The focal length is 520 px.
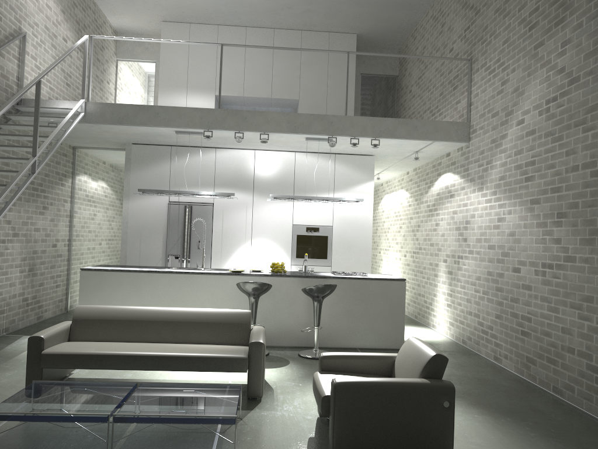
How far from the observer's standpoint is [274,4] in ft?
33.0

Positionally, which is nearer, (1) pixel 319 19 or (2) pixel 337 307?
(2) pixel 337 307

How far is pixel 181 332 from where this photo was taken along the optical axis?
523cm

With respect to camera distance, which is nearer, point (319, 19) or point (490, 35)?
point (490, 35)

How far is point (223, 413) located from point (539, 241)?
3.90 m

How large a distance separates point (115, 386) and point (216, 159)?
17.7ft

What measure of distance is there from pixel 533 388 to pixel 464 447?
209 centimetres

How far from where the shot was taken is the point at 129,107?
7364mm

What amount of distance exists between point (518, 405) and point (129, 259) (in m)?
6.40

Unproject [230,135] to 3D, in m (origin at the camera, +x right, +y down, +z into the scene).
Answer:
(-1.03, -1.35, 7.83)

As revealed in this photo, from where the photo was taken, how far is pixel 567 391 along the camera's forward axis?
4.99m

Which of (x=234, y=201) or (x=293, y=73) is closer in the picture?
(x=234, y=201)

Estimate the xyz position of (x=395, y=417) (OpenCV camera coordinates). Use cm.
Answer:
(64, 128, 344)

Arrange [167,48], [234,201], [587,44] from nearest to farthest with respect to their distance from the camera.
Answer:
[587,44] → [234,201] → [167,48]

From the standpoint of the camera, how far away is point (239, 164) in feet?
29.3

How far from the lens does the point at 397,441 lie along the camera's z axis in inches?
135

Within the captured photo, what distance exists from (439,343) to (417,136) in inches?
122

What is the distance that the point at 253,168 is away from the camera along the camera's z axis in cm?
896

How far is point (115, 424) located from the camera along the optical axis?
13.0 ft

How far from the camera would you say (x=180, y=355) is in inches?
181

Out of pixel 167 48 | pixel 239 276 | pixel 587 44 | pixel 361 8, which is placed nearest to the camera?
pixel 587 44

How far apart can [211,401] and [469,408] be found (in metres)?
2.40

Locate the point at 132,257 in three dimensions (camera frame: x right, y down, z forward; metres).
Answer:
(-2.83, 0.56, 8.78)
